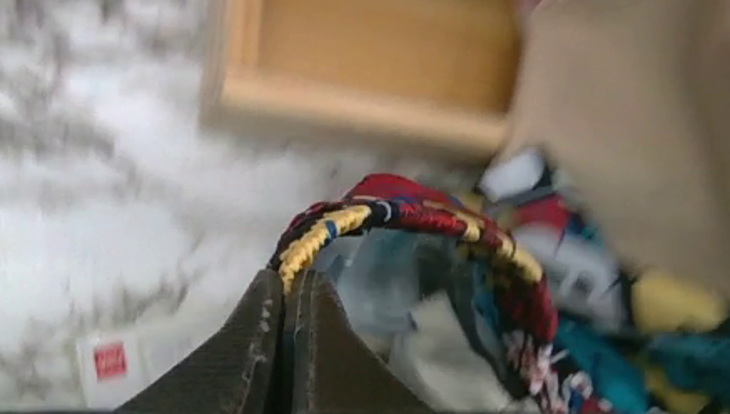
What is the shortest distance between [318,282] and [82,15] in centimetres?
28.1

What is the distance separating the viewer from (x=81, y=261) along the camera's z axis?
336 mm

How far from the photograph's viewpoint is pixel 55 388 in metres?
0.323

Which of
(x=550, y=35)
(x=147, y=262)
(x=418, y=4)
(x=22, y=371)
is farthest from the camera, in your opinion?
(x=418, y=4)

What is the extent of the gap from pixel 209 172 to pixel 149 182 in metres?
0.031

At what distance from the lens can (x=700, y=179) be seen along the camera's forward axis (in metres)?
0.431

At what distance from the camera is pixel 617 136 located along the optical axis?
415mm

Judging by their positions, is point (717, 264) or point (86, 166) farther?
point (717, 264)

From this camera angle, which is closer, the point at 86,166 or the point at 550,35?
the point at 86,166

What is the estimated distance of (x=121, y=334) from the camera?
1.012 feet

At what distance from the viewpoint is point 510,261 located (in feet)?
0.648

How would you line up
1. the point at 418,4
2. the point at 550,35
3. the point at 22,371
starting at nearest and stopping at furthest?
the point at 22,371 → the point at 550,35 → the point at 418,4

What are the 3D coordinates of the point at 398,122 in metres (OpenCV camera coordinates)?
(0.016, -0.042, 0.360)

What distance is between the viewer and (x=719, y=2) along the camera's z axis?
14.04 inches

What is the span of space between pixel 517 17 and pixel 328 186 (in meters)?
0.174

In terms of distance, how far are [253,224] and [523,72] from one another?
0.166 m

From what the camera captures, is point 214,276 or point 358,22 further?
point 358,22

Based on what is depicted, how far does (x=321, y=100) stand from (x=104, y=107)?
4.28 inches

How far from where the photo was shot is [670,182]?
1.413 ft

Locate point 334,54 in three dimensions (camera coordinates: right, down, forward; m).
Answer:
(-0.017, -0.086, 0.404)

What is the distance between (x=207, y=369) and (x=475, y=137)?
0.992 ft

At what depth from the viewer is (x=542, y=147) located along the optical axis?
0.389 m

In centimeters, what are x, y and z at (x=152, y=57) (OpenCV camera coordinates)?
(-10.9, -7.7, 36.5)
